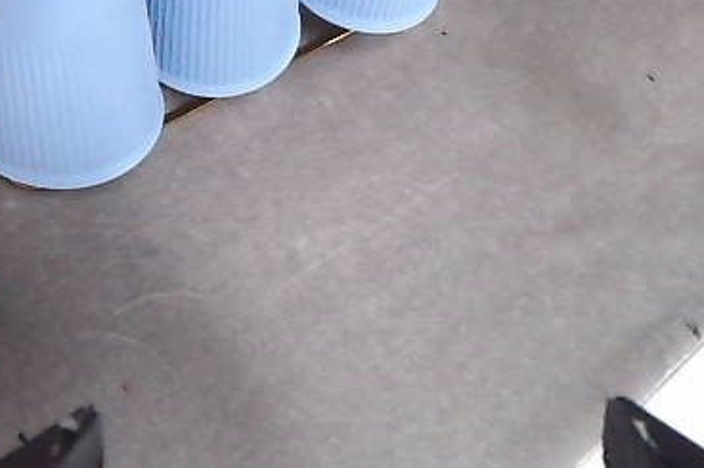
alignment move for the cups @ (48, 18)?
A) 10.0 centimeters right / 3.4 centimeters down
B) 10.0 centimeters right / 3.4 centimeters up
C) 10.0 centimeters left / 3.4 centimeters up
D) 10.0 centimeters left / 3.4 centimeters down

C) 10.0 centimeters left / 3.4 centimeters up

